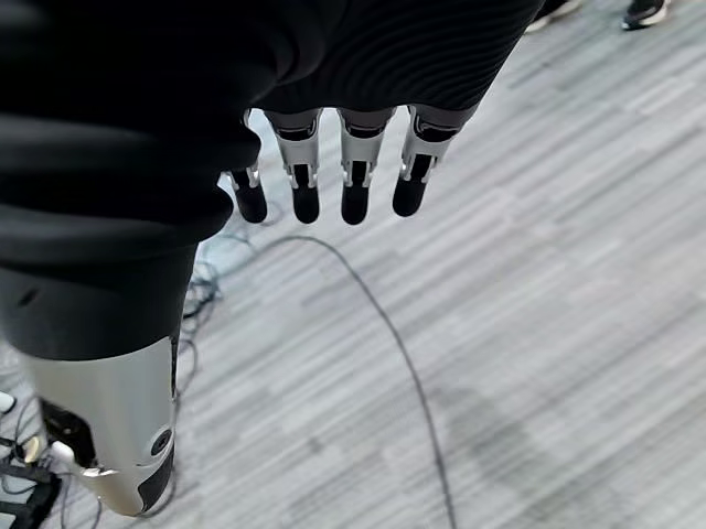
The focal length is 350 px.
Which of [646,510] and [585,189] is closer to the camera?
[646,510]

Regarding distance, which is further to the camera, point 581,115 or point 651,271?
point 581,115

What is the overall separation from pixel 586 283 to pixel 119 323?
2.620ft

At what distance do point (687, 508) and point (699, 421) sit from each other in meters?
0.122

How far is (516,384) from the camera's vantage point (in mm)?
618

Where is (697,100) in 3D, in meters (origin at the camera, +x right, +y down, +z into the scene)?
(0.860, -0.431, 0.812)

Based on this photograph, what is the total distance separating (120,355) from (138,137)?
0.046 metres

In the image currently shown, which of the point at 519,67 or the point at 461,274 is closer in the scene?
the point at 461,274

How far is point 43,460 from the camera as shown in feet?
3.128

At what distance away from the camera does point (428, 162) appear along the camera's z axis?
0.480ft

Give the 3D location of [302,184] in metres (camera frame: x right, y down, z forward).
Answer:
(-0.017, -0.048, 0.171)

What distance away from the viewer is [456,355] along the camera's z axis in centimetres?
69.4

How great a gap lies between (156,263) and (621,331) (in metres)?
0.748

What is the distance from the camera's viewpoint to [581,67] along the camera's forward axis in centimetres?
103.8

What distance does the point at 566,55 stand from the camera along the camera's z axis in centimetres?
109.8

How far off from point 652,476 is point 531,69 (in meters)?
1.173

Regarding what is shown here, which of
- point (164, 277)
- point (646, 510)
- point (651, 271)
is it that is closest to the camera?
point (164, 277)

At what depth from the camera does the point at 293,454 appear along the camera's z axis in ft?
2.340

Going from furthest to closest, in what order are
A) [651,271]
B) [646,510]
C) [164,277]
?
[651,271] > [646,510] > [164,277]

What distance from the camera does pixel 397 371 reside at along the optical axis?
72.7 centimetres

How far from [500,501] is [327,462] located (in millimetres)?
304

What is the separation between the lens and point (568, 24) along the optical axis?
1191 mm

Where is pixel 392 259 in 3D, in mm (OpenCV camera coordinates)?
(145, -58, 910)
